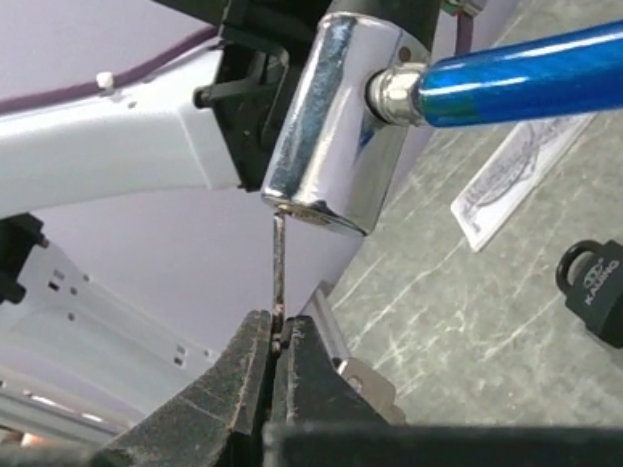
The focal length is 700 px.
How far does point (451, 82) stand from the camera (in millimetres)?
113

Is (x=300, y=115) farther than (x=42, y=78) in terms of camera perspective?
No

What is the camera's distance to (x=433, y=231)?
0.69m

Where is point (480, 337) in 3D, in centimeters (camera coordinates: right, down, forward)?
(13.4, 8.3, 55.5)

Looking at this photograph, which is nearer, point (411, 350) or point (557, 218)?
point (557, 218)

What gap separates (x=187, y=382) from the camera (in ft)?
1.68

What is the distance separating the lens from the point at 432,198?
729mm

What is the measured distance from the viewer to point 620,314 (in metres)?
0.41

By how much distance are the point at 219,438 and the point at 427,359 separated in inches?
21.52

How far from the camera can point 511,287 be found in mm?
550

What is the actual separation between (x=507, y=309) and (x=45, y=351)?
0.34 meters

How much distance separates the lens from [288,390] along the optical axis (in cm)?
9.8

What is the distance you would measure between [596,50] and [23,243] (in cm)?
42.4

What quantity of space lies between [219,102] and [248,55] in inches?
1.19

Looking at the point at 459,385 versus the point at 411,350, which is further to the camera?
the point at 411,350

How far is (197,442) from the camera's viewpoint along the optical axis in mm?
79

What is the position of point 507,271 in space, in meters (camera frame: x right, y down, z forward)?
(0.158, 0.030, 0.561)

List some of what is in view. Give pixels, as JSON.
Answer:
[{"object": "thin key", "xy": [277, 260]}]
